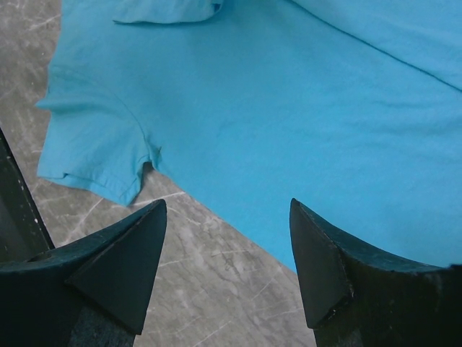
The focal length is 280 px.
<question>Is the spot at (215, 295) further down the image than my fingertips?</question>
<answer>Yes.</answer>
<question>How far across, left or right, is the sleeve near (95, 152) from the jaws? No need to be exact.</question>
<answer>175 mm left.</answer>
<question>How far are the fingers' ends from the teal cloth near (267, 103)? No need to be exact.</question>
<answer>187 mm.</answer>
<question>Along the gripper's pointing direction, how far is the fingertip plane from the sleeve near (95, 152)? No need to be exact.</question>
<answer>166 mm.</answer>
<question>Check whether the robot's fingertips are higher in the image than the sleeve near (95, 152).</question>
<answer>No.</answer>
